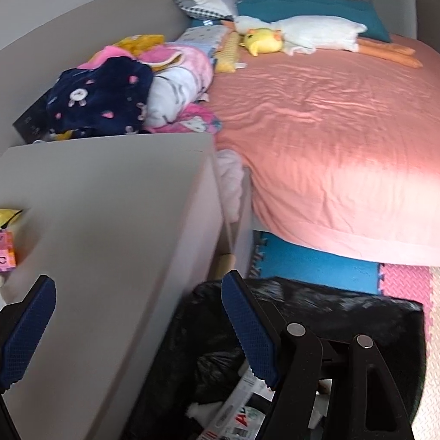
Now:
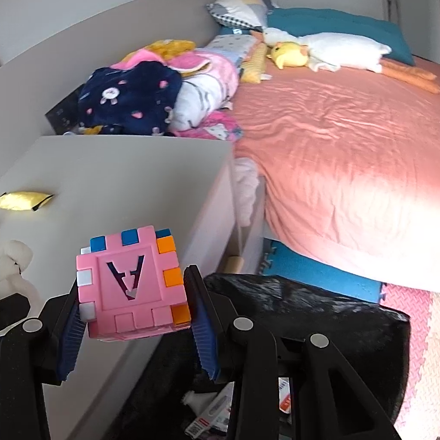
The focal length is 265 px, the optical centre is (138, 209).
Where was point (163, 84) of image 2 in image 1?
[133, 79]
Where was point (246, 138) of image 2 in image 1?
[226, 129]
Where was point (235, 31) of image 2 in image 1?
[206, 22]
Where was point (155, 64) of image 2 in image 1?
[123, 59]
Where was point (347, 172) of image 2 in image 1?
[335, 155]
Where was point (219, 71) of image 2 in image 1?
[192, 63]
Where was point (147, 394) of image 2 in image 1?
[145, 419]
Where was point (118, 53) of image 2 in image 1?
[85, 53]
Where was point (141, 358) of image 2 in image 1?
[133, 385]
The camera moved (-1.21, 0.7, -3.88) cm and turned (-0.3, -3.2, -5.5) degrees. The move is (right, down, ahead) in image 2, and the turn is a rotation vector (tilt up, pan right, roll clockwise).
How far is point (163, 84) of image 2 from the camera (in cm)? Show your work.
In image 1: (133, 79)
Lens distortion: too large to triangulate
Depth by eye ~ 54.5 cm
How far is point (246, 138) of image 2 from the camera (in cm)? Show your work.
In image 1: (226, 129)
Lens distortion: too large to triangulate
Depth by eye ~ 75.5 cm
